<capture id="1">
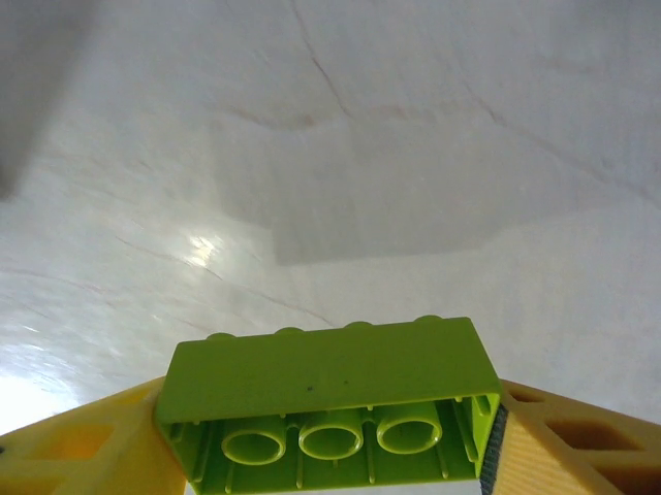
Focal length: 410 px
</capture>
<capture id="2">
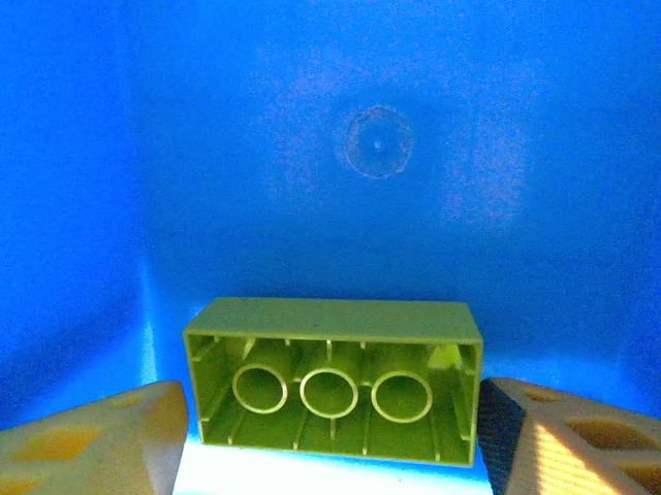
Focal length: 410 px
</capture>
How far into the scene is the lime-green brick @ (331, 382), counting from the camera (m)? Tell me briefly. 0.098 metres from the camera.
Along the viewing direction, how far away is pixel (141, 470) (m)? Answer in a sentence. It's roughly 0.072 metres from the lens.
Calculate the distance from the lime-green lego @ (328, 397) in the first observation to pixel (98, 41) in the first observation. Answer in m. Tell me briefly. Estimated: 0.099 metres.
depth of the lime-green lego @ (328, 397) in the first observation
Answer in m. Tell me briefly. 0.075 metres or so.
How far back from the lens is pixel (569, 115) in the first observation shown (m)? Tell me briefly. 0.108 metres from the camera.
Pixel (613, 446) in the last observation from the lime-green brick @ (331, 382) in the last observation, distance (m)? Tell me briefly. 0.056 metres or so.
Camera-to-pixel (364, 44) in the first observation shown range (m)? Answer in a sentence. I'd say 0.099 metres.
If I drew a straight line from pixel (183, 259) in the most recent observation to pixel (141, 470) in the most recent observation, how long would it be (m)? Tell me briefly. About 0.054 metres.
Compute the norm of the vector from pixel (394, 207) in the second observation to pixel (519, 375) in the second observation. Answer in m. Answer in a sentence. They're about 0.055 metres apart.
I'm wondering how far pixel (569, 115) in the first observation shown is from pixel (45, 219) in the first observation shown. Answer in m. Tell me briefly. Around 0.153 metres.
